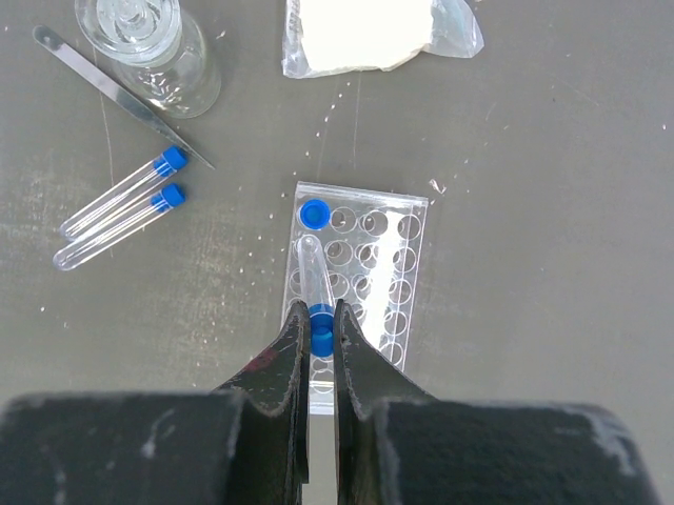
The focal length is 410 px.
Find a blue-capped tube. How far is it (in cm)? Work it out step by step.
Location: (153, 207)
Edges: (55, 265), (180, 190)
Size in the image = √((180 - 55)² + (265 - 190)²) = 146 px
Actual size ≈ 9.1 cm
Depth = focal length · actual size / size in the image = 410 · 9.1 / 146 = 25.6 cm
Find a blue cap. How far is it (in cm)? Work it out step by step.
Location: (172, 160)
Edges: (156, 171), (183, 152)
Size in the image = √((183 - 156)² + (171 - 152)²) = 33 px
Actual size ≈ 1.9 cm
Depth = focal length · actual size / size in the image = 410 · 1.9 / 33 = 23.6 cm
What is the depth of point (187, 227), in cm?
25.5
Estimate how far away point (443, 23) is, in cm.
23.6
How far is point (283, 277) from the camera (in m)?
0.265
